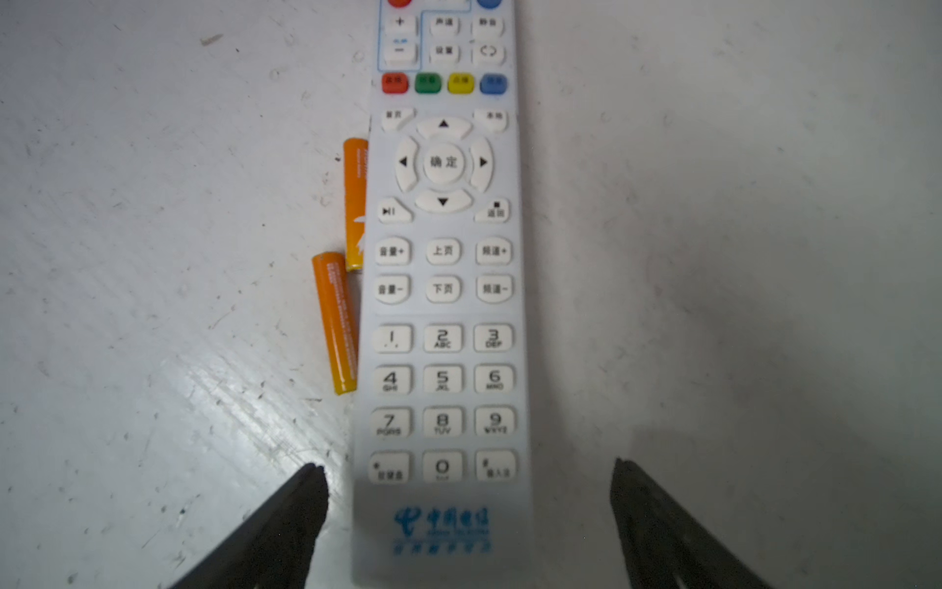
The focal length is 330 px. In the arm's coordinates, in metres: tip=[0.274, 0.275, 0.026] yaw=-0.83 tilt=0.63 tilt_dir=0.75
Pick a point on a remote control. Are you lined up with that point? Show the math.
Remote control: at (443, 494)
Going straight down, the gripper lands at: (465, 478)
Gap right in the picture ≈ -0.006 m
Gap up in the picture ≈ -0.002 m
Picture right, in the arm's axes = (cos(yaw), sin(yaw)) = (cos(-0.83), sin(-0.83)) = (0.675, -0.738)
Picture up, in the arm's axes = (-sin(yaw), cos(yaw)) = (0.738, 0.675)
Move = gap right × picture right + gap up × picture up = -0.006 × (0.675, -0.738) + (-0.002) × (0.738, 0.675) = (-0.006, 0.003) m
New position = tip + move = (0.274, 0.275) + (-0.006, 0.003) = (0.268, 0.278) m
Length of the move = √((-0.006)² + 0.003²) = 0.007 m
Lined up (within 0.02 m)? 0.007 < 0.02, so yes
